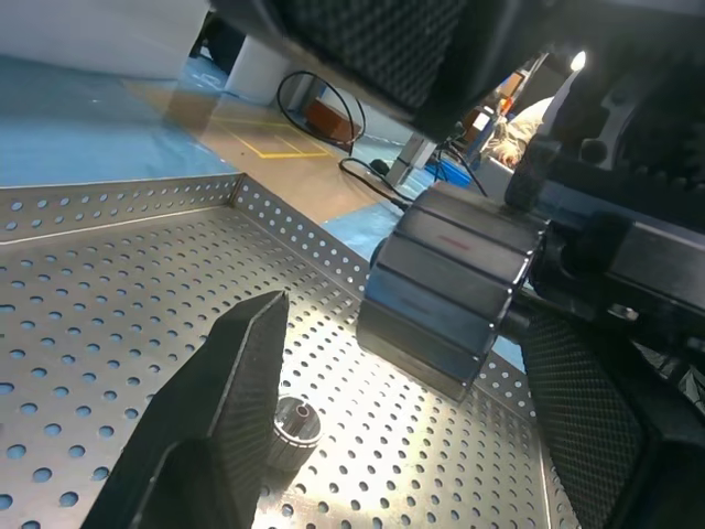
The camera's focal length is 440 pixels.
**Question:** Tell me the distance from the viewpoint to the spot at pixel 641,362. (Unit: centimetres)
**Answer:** 7.1

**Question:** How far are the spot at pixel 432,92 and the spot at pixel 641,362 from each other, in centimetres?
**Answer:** 5.6

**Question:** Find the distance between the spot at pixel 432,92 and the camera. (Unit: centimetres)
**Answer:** 7.0

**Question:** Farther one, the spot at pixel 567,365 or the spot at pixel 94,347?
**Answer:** spot at pixel 94,347

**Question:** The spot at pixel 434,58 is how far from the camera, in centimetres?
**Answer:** 6.5

